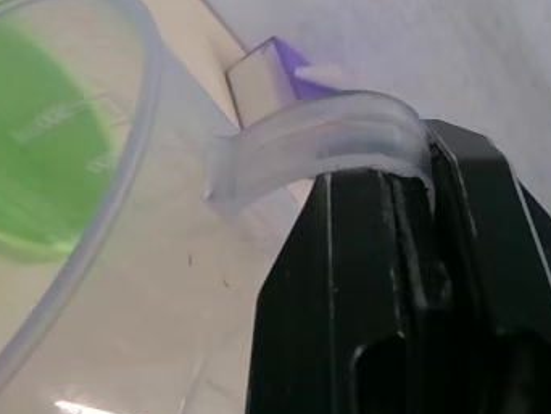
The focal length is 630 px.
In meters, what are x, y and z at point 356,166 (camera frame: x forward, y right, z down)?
(0.075, 0.010, -0.005)

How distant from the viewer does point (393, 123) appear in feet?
0.258

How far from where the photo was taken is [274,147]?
0.084 m

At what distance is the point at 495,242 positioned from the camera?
0.203 feet

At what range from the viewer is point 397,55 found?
685mm

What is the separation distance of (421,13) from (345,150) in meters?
0.626

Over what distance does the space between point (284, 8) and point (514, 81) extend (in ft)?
0.881

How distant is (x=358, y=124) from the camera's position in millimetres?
80

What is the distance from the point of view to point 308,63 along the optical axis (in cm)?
70.0

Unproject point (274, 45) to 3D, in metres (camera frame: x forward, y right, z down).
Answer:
(0.680, 0.000, -0.175)

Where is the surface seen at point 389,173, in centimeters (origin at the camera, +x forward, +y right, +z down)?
(7.5, 1.4, -0.4)

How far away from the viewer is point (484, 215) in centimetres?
6.4

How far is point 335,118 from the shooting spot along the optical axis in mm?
81

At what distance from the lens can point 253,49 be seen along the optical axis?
2.307 feet
